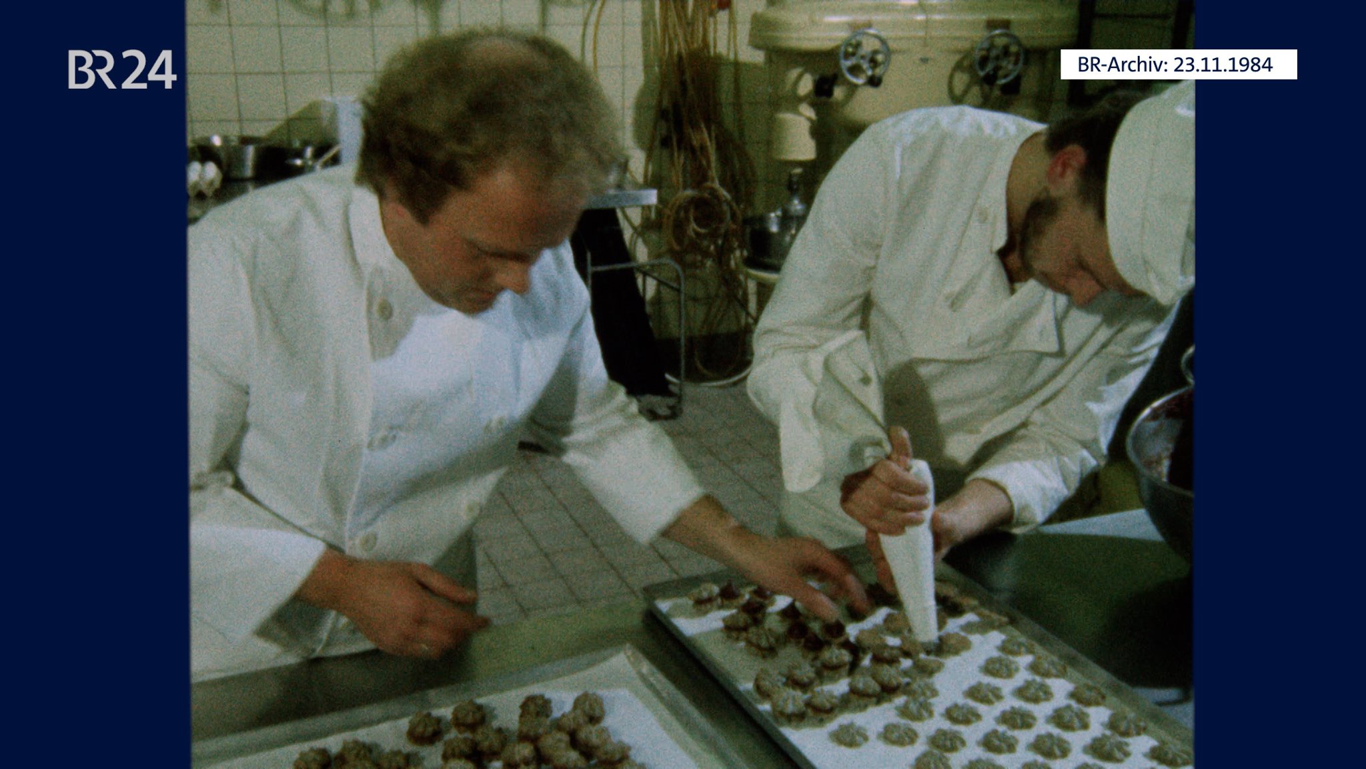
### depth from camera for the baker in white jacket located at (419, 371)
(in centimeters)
176.1

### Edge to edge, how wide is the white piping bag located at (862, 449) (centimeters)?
17.3

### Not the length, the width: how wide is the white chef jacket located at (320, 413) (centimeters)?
55.7

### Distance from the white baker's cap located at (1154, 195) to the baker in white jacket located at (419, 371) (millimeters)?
889

